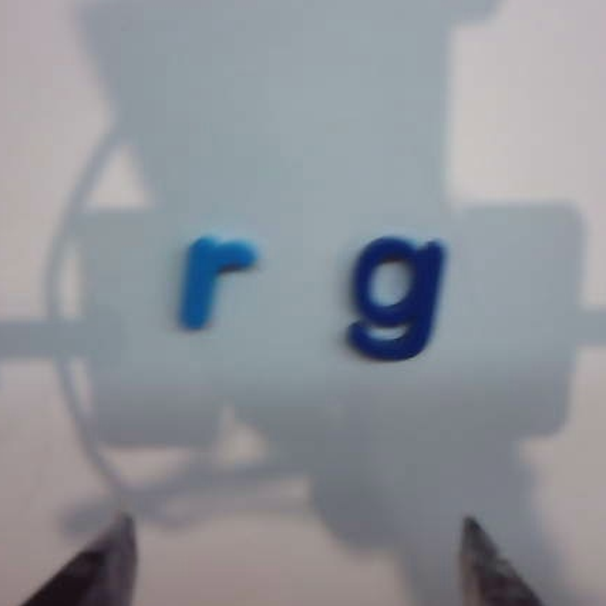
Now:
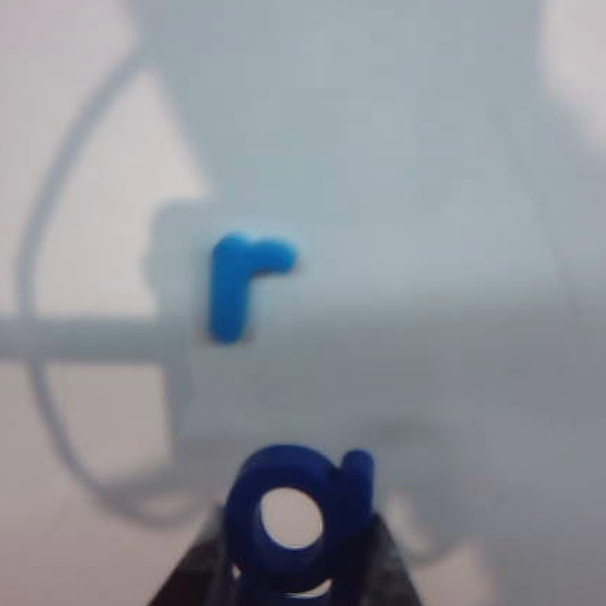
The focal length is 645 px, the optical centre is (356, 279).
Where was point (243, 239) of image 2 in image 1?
[213, 241]
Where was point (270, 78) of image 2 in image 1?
[237, 114]
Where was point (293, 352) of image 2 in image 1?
[252, 337]
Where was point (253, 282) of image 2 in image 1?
[219, 278]
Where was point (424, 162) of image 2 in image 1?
[358, 181]
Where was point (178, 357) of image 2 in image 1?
[154, 344]
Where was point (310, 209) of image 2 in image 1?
[268, 218]
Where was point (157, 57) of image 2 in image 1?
[146, 96]
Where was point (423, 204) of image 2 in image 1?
[357, 213]
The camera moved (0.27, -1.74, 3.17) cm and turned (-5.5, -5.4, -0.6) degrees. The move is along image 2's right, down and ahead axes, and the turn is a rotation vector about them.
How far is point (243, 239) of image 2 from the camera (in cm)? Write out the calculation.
Match in image 1: (213, 241)
Lens distortion: small
Corrected for the turn = (213, 241) rotated by (5.5, 5.4, 0.6) degrees = (275, 178)
Disparity in y = 178 − 239 = -61 px
Pixels from centre = 178 − 279 = -101 px
Depth = (focal length × move down − pixels from centre × move ahead) ÷ disparity = (645 × (-1.74) − (-101) × 3.17) ÷ (-61) = (-1122.3 − (-320.17)) ÷ (-61) = -802.13 ÷ (-61) = 13.1 cm
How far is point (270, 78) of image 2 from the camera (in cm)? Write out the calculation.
Match in image 1: (237, 114)
Lens distortion: small
Corrected for the turn = (237, 114) rotated by (5.5, 5.4, 0.6) degrees = (298, 48)
Disparity in y = 48 − 78 = -30 px
Pixels from centre = 48 − 279 = -231 px
Depth = (focal length × move down − pixels from centre × move ahead) ÷ disparity = (645 × (-1.74) − (-231) × 3.17) ÷ (-30) = (-1122.3 − (-732.27)) ÷ (-30) = -390.03 ÷ (-30) = 13.0 cm
